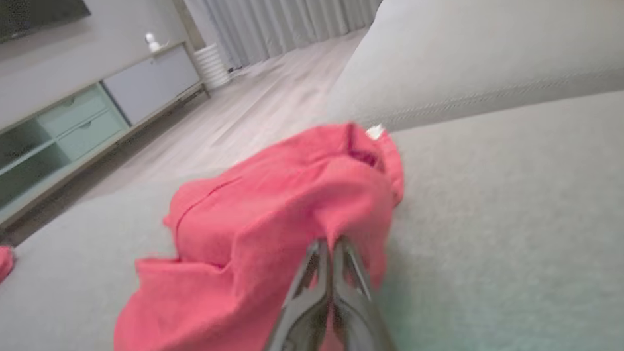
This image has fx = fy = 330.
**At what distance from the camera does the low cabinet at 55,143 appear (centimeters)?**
185 cm

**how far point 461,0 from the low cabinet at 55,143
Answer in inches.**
81 in

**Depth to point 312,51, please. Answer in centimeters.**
327 cm

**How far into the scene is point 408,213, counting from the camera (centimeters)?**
20 cm

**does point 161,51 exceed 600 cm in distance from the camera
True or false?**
false

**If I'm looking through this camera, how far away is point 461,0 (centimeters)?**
83 cm

